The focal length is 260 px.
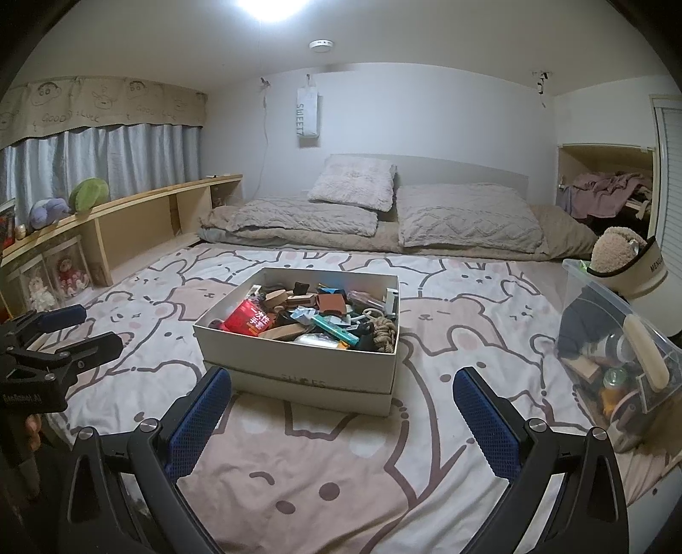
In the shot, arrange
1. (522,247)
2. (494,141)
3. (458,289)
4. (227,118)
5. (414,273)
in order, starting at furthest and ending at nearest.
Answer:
(227,118), (494,141), (522,247), (414,273), (458,289)

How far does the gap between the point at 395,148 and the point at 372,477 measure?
4.679 ft

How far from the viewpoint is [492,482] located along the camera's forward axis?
216 millimetres

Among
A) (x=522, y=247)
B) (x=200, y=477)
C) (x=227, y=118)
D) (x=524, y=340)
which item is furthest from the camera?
(x=227, y=118)

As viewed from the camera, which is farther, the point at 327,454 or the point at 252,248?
the point at 252,248

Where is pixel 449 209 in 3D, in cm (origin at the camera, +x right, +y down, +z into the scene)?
(44.9, -35.2, 101.4)

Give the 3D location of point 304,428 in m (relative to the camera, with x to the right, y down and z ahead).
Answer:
(-0.054, 0.188, 0.326)

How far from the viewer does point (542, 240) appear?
90.3 centimetres

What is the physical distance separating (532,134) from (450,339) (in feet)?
4.707

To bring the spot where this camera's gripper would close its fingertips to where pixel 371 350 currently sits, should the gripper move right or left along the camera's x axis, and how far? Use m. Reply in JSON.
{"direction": "right", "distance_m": 0.038}

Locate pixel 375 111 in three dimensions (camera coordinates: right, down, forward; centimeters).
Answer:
(17.3, -97.2, 116.3)

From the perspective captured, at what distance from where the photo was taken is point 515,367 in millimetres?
404

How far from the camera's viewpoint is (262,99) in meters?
1.194

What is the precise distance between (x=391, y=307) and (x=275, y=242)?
29.65 inches

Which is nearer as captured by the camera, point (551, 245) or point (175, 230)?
point (551, 245)

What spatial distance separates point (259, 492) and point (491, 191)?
1.384 metres

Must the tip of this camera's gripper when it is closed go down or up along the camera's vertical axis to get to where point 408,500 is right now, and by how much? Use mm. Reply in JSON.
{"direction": "down", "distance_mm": 195}

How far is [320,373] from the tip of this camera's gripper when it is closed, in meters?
0.221

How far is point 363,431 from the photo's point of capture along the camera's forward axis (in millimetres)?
323

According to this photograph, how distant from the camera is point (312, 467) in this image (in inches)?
10.56

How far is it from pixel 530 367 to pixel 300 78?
164.7 centimetres

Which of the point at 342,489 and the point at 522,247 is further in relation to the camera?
the point at 522,247

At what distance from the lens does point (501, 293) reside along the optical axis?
0.681 metres

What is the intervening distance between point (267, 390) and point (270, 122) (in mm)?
1483

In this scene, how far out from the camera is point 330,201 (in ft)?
3.807

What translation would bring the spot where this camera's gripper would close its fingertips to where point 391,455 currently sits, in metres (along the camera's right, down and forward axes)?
(0.059, 0.169, 0.153)

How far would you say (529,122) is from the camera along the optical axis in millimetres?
989
